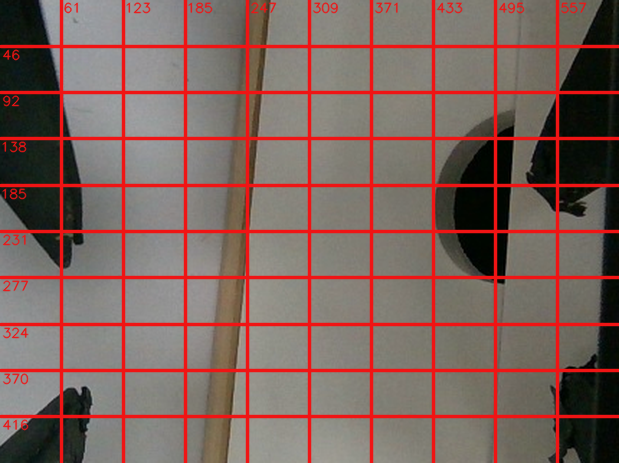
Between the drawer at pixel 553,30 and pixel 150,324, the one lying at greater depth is pixel 150,324.
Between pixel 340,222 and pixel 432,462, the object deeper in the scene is pixel 340,222.
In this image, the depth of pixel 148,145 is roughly 212 mm.
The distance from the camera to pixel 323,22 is 204 mm.
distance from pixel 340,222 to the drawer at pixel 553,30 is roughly 79 mm
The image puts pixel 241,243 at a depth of 223 mm.
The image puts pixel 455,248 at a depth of 151 mm.
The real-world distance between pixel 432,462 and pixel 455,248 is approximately 53 mm.
